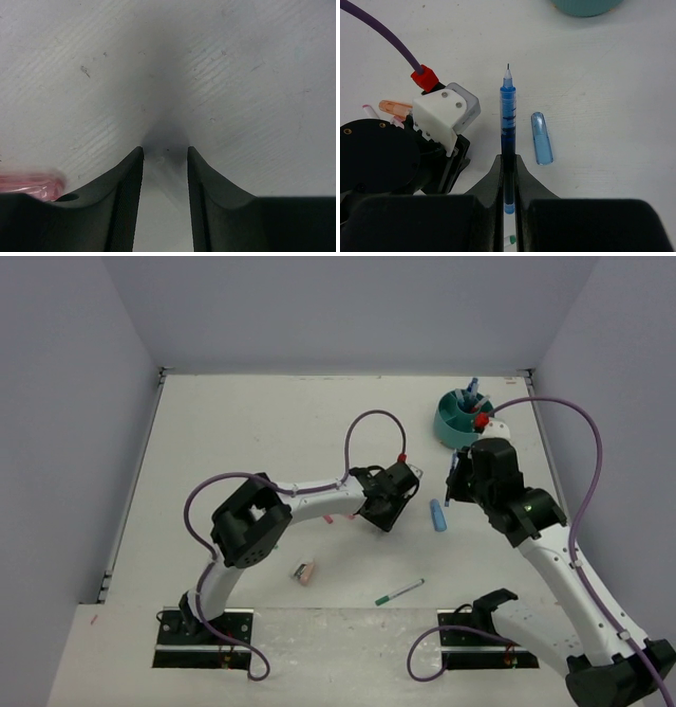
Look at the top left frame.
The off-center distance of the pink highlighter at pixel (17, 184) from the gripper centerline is 0.09m to the left.
